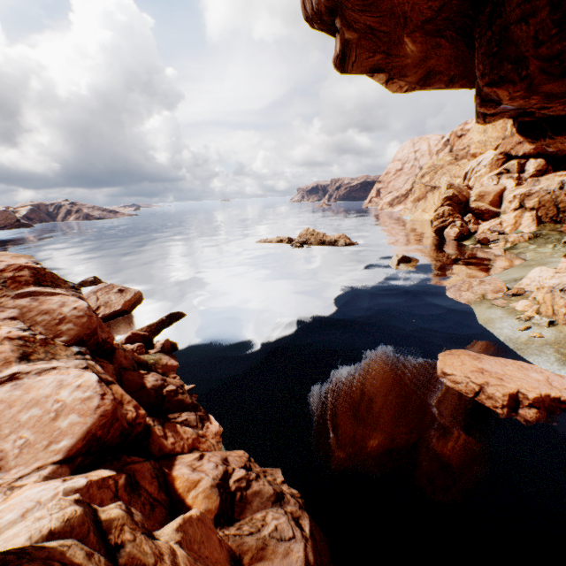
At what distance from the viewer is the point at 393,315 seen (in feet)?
62.7

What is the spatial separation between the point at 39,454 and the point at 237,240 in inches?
1995

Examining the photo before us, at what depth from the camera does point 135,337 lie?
15.3 metres

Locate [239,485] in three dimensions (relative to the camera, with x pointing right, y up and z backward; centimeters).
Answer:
(-108, -502, -700)

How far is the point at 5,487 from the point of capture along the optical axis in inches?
175

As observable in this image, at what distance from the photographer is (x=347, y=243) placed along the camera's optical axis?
4269 centimetres

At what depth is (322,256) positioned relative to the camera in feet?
123

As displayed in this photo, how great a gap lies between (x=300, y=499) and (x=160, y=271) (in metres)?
31.4

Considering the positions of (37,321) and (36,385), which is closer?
(36,385)

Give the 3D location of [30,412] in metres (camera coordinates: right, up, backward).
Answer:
(-4.93, -2.53, -5.53)

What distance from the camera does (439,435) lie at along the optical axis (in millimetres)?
9844

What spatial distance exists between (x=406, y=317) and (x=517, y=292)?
7.94m

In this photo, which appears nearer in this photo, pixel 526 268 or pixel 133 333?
pixel 133 333

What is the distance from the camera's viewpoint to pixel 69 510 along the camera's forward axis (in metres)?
2.81

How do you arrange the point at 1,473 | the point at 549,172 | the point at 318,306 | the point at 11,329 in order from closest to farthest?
1. the point at 1,473
2. the point at 11,329
3. the point at 318,306
4. the point at 549,172

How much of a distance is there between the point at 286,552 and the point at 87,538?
5025mm

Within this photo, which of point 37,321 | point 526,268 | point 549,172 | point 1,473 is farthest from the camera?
point 549,172

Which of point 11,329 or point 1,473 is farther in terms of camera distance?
point 11,329

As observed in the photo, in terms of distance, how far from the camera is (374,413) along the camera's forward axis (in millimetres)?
10961

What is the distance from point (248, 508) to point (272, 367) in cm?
755

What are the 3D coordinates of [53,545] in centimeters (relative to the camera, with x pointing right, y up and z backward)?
(-177, -202, -218)

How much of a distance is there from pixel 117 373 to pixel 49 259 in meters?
47.7

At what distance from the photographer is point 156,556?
320cm
